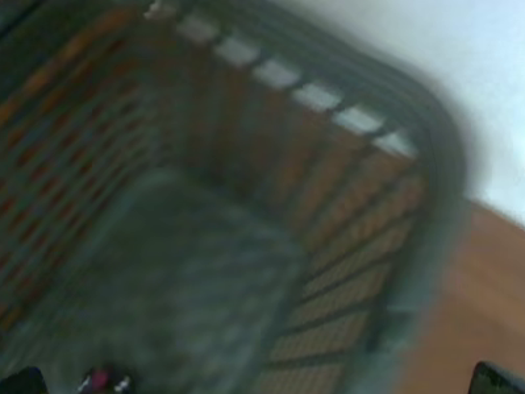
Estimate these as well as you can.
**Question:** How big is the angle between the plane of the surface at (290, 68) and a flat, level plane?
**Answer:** 83 degrees

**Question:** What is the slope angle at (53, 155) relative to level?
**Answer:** 84 degrees

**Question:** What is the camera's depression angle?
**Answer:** 62 degrees

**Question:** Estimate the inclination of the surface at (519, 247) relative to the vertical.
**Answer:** 90 degrees

